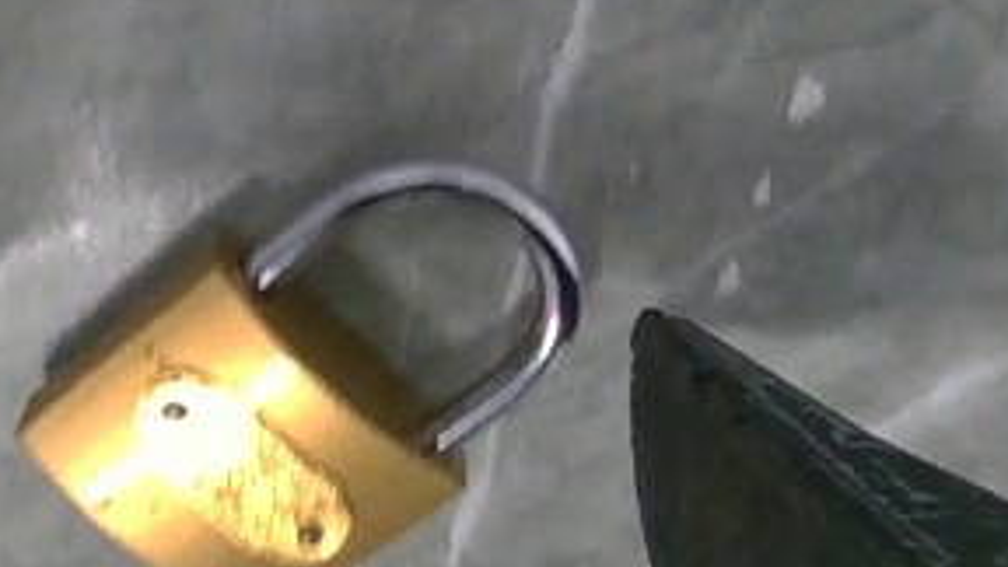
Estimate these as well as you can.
* **the padlock at (225, 428) len (centimetres):** 5.6
* **the padlock at (225, 428) width, estimated (centimetres):** 3.6
* **depth of the padlock at (225, 428) (centimetres):** 15.2
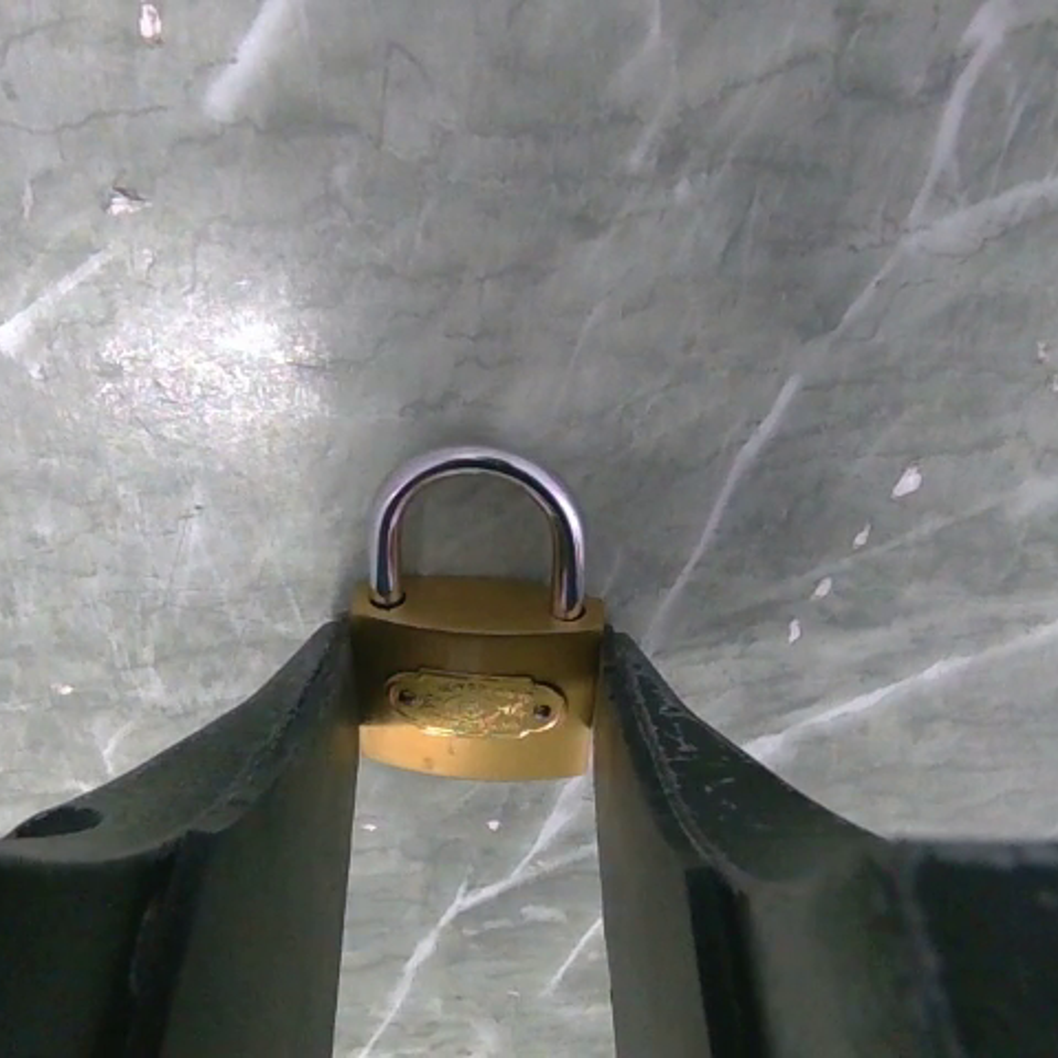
* **depth of the padlock at (472, 644) (centimetres):** 13.6
